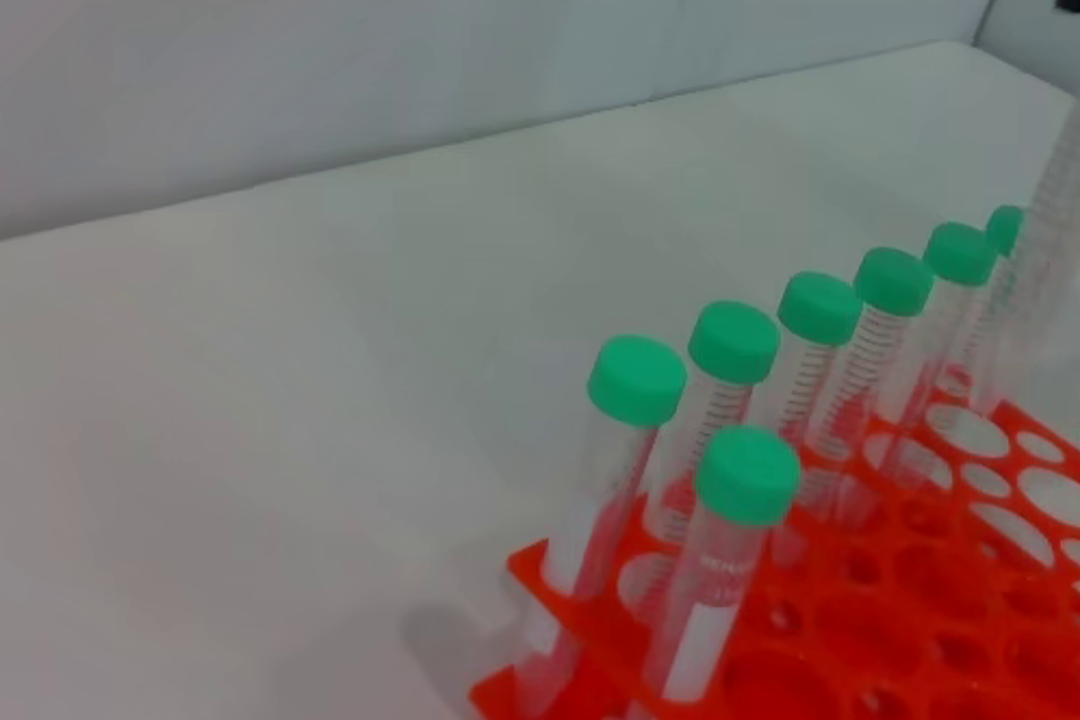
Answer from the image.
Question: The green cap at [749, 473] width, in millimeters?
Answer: Around 19 millimeters, I'd say.

